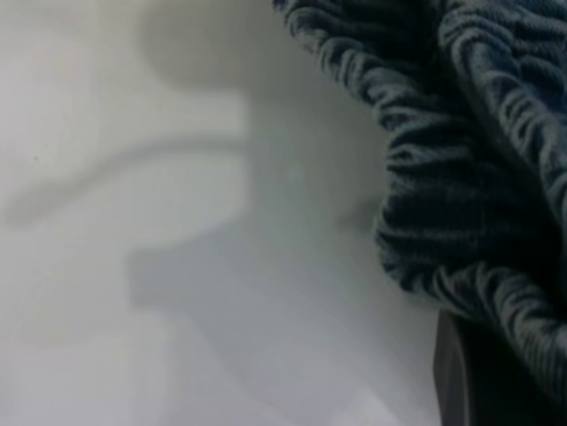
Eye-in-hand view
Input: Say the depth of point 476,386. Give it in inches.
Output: about 3.6 in
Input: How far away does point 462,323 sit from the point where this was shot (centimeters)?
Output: about 11.5 cm
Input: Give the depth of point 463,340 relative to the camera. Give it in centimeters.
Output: about 10.7 cm
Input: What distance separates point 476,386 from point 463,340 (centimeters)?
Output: about 1.6 cm
